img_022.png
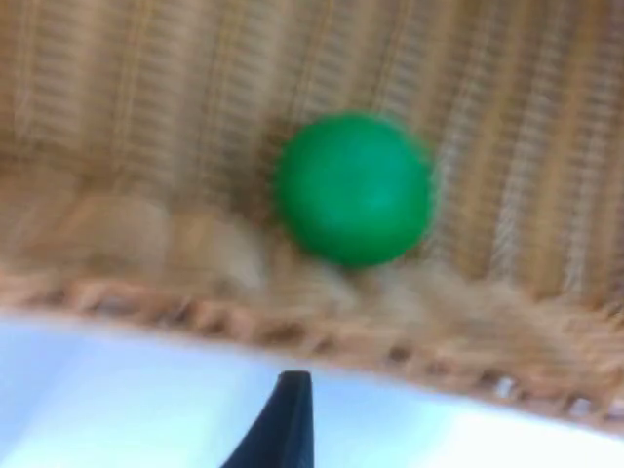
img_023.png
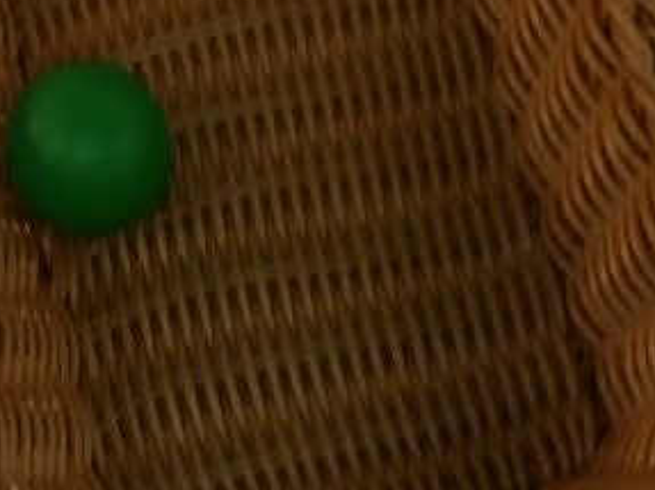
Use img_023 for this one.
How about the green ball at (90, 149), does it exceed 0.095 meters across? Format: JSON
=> {"estimate": false}
